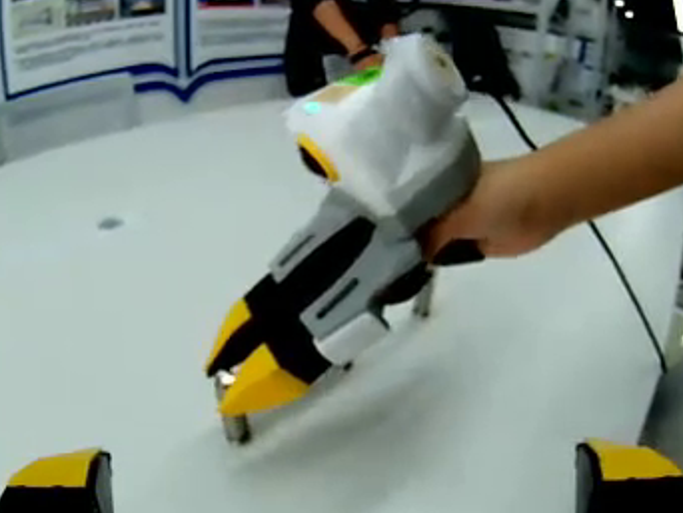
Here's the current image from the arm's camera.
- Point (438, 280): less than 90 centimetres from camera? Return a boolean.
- True
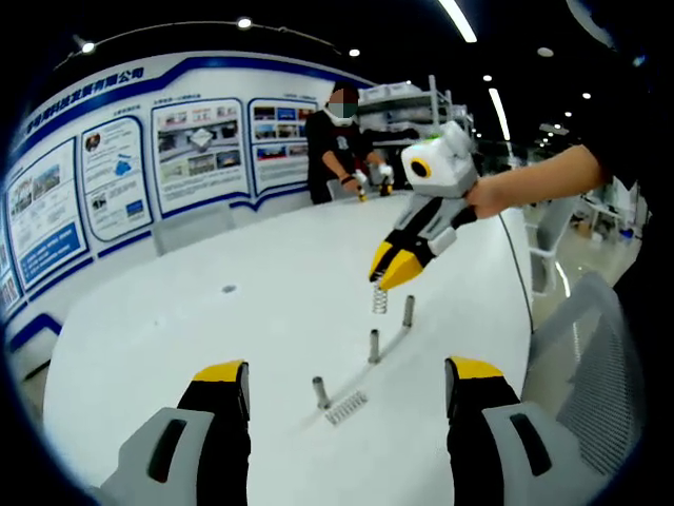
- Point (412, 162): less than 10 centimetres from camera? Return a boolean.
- False
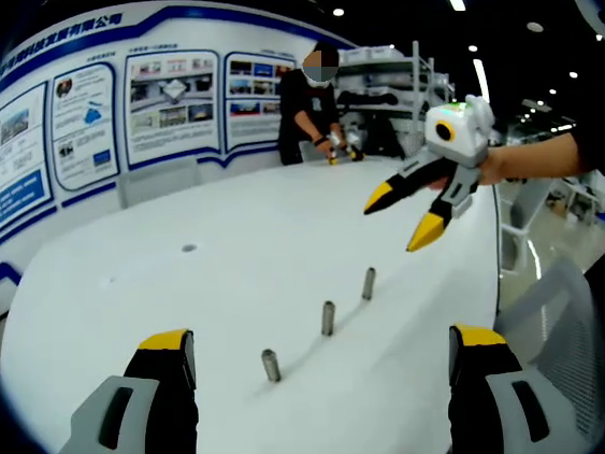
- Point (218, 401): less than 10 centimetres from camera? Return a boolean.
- False
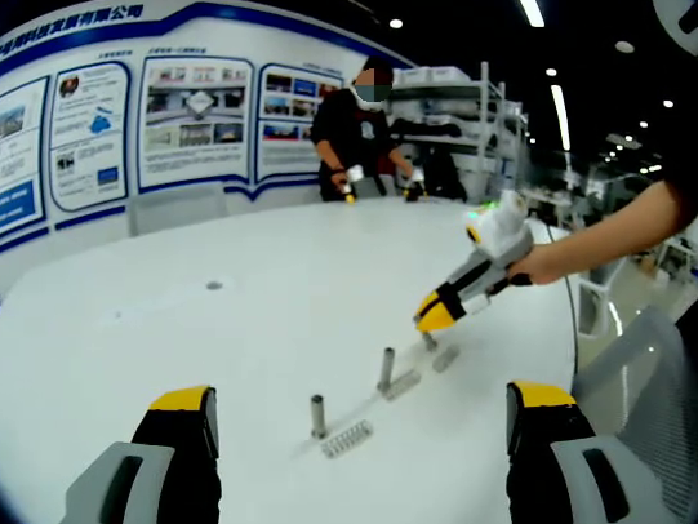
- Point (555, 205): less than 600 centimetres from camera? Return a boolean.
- True
